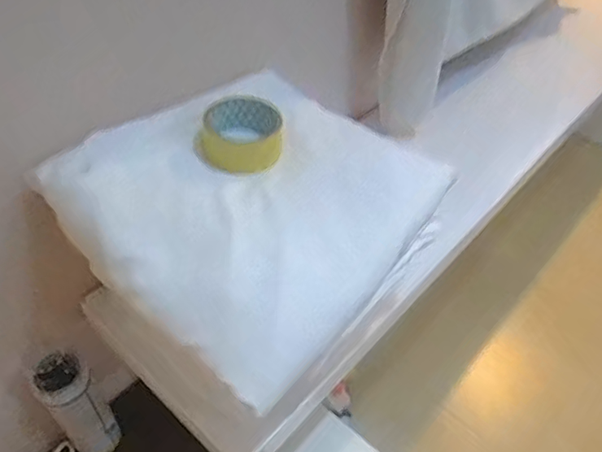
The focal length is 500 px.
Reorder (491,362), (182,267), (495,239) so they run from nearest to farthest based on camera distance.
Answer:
(182,267) < (495,239) < (491,362)

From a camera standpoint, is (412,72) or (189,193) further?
(412,72)

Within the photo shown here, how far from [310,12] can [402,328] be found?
3.066 ft

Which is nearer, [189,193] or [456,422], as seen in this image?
[189,193]

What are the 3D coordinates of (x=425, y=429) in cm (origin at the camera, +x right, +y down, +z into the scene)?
(36.2, 59.1, 145.4)

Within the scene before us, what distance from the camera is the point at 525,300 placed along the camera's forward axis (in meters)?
1.493

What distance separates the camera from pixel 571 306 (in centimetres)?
159.5

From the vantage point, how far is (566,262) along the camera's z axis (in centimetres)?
153.2

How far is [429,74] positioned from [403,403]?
38.43 inches

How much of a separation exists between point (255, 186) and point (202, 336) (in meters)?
0.163

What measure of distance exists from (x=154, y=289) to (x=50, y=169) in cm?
17.1

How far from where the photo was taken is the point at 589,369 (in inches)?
63.28

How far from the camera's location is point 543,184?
1.439 metres

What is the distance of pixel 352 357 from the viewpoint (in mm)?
640

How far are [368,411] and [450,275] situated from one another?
0.463 meters

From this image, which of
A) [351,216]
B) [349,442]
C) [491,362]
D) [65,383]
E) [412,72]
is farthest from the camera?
[491,362]

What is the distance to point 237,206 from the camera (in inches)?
19.46

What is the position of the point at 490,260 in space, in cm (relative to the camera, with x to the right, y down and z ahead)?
(53.1, 9.7, 140.2)

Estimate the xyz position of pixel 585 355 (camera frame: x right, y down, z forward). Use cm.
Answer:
(91.0, 41.6, 160.6)

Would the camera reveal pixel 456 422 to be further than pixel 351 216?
Yes

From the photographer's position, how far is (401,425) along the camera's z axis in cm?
146.5

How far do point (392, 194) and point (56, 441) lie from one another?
600mm

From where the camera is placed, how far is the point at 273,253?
0.473 meters
